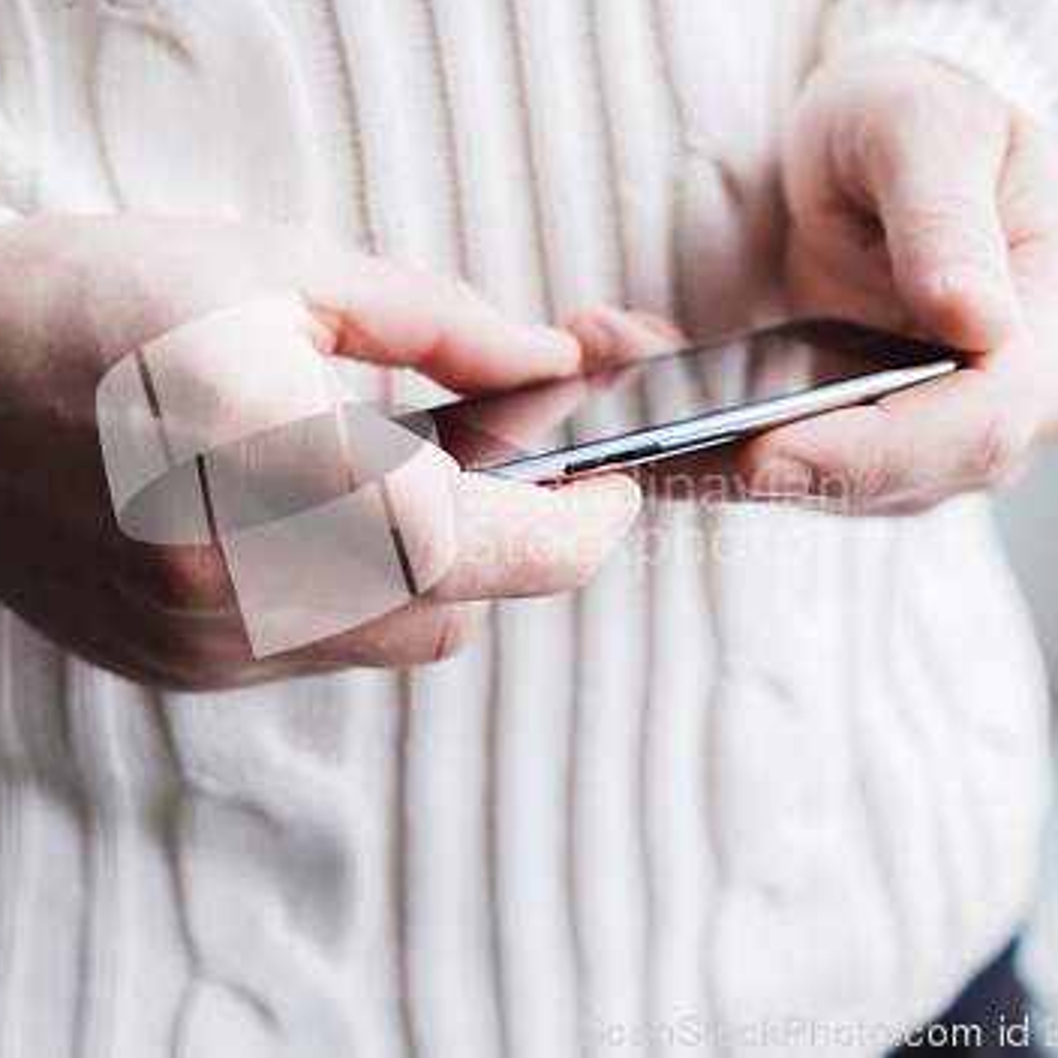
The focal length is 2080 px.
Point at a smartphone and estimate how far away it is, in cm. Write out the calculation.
Pixel: (680, 401)
Endpoints: (416, 431), (957, 353)
Span in the image = √((957 − 416)² + (431 − 353)²) = 547 px
True span ≈ 12.6 cm
Distance = focal length × true span ÷ span in the image = 2080 × 12.6 ÷ 547 = 47.9 cm
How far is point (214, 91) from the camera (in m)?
0.499
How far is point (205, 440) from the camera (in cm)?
41.4
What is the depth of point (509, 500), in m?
0.414
